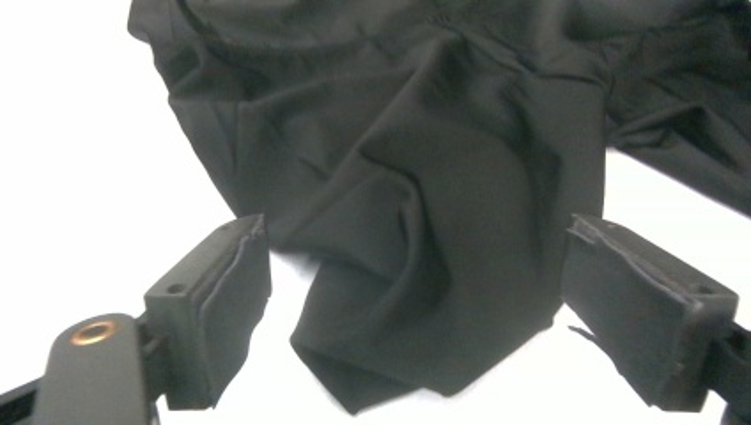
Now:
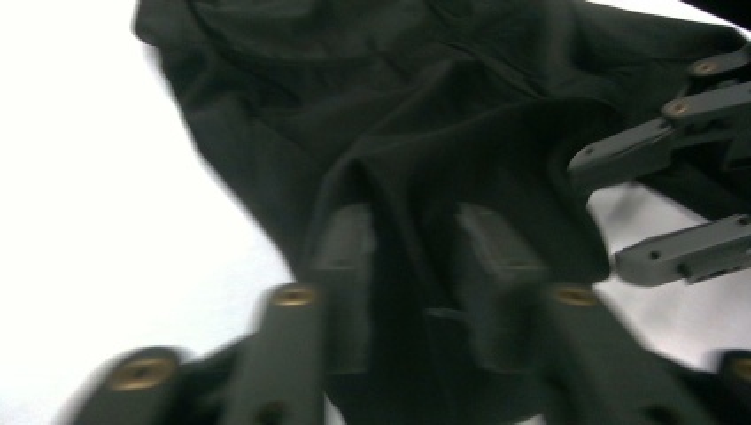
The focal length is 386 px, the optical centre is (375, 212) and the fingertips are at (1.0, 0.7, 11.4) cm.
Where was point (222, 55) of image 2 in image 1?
[210, 49]
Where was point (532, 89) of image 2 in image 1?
[523, 66]
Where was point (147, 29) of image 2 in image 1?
[141, 28]
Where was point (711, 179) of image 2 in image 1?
[703, 152]
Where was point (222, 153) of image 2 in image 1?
[211, 143]
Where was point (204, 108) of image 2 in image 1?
[192, 101]
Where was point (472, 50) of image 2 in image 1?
[460, 29]
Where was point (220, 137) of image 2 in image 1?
[208, 129]
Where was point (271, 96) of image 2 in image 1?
[259, 86]
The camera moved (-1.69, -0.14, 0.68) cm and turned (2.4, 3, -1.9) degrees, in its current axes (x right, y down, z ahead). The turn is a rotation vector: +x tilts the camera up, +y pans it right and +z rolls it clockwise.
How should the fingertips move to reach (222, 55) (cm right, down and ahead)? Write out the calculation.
Match in image 1: (210, 49)
Lens distortion: small
Without the rotation = (210, 49) rotated by (-2.4, -3, 1.9) degrees = (194, 58)
Shift in x = 194 - 222 = -28 px
Pixels from centre = 194 - 375 = -181 px
Depth = (focal length · move right - pixels from centre · move ahead) / shift = (386 · (-1.69) - (-181) · 0.68) / (-28) = (-652.34 - (-123.08)) / (-28) = -529.26 / (-28) = 18.9 cm
Right of the camera ≈ -7.6 cm
Down from the camera ≈ -7.8 cm
From the fingertips = (right, down, depth) - fingertips = (-7.6, -7.8, 18.9) - (1.0, 0.7, 11.4) = (-8.6, -8.5, 7.5) cm
Between the fingers? no
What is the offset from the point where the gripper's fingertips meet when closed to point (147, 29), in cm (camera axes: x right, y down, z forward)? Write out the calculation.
Match in image 1: (141, 28)
Lens distortion: small
Without the rotation = (141, 28) rotated by (-2.4, -3, 1.9) degrees = (124, 34)
Shift in x = 124 - 147 = -23 px
Pixels from centre = 124 - 375 = -251 px
Depth = (focal length · move right - pixels from centre · move ahead) / shift = (386 · (-1.69) - (-251) · 0.68) / (-23) = (-652.34 - (-170.68)) / (-23) = -481.66 / (-23) = 20.9 cm
Right of the camera ≈ -12.5 cm
Down from the camera ≈ -10.1 cm
From the fingertips = (right, down, depth) - fingertips = (-12.5, -10.1, 20.9) - (1.0, 0.7, 11.4) = (-13.5, -10.8, 9.5) cm
Between the fingers? no
